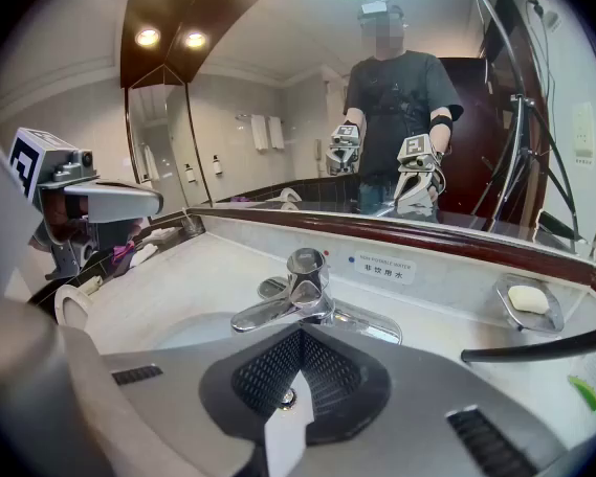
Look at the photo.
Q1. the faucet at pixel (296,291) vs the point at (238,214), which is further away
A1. point at (238,214)

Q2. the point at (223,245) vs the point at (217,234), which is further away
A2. point at (217,234)

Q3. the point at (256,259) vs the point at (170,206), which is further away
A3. point at (170,206)

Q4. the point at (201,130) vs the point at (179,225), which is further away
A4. point at (201,130)

